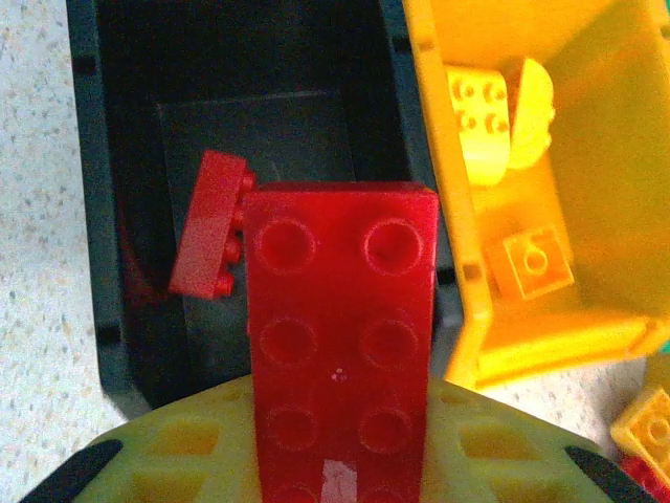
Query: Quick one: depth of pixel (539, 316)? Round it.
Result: Roughly 9 in.
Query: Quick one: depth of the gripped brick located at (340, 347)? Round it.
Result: Roughly 3 in.
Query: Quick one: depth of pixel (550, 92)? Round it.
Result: Roughly 8 in.
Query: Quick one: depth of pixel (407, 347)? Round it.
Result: Roughly 3 in.
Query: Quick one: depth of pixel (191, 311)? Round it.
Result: Roughly 8 in.
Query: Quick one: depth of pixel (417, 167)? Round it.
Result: Roughly 6 in.
